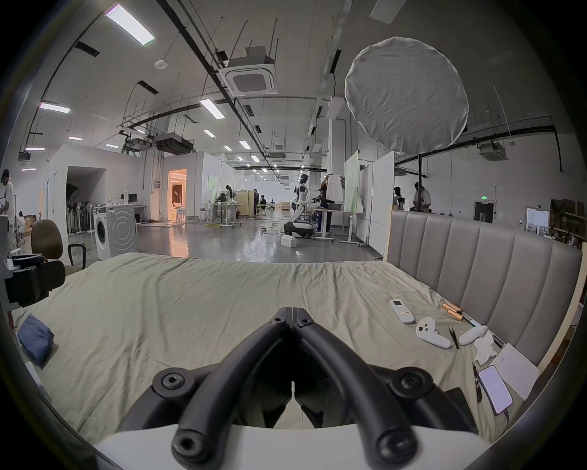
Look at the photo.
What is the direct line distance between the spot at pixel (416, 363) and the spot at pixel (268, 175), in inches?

304.1 in

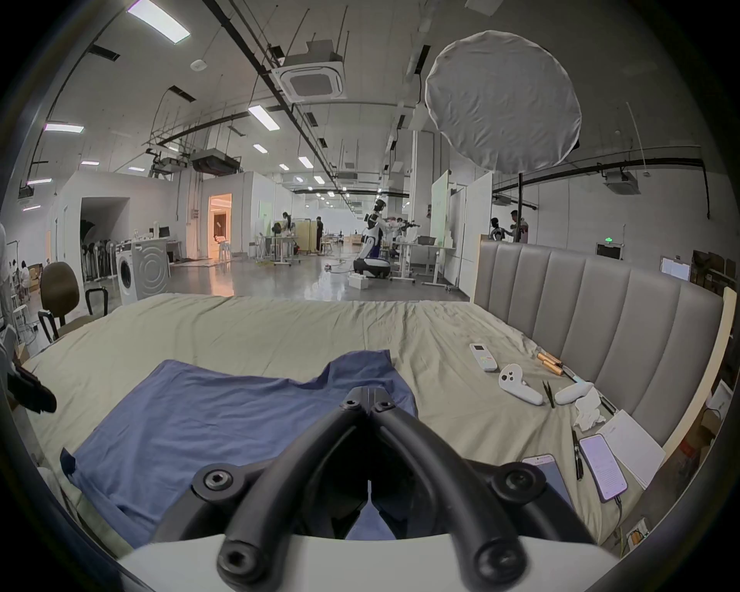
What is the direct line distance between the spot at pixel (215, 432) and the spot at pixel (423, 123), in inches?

212.6 in

